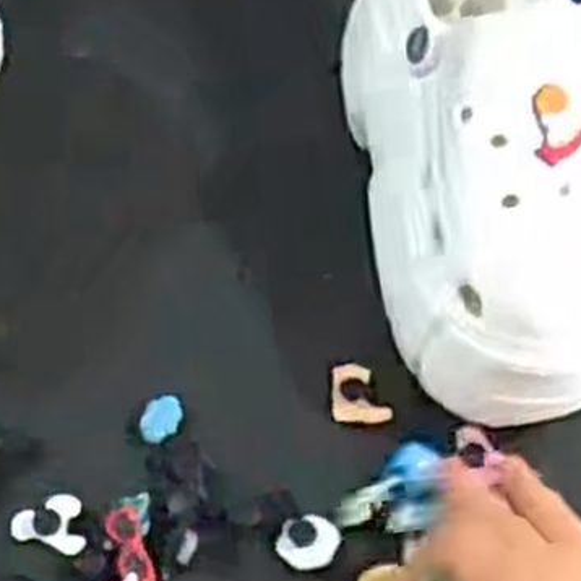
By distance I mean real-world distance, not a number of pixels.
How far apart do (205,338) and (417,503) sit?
0.12 metres

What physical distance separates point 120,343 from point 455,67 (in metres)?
0.18

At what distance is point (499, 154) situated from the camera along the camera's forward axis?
0.51 m

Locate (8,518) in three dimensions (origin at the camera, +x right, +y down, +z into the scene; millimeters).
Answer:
(-113, 91, 492)

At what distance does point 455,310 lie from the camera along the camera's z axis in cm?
50.5

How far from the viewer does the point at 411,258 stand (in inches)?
21.02

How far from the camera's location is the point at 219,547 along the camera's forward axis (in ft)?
1.59

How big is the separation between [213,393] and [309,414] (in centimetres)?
4.1

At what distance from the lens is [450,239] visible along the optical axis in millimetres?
513

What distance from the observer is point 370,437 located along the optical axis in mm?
527

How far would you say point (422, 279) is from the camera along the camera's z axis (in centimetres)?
52.4

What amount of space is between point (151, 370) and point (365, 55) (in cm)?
18.7

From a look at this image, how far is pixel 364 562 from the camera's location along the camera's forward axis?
19.30 inches

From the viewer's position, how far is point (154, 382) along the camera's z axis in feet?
1.73

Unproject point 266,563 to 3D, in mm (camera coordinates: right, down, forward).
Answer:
(-9, 107, 484)

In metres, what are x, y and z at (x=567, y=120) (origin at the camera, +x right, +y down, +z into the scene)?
(0.108, -0.066, 0.509)
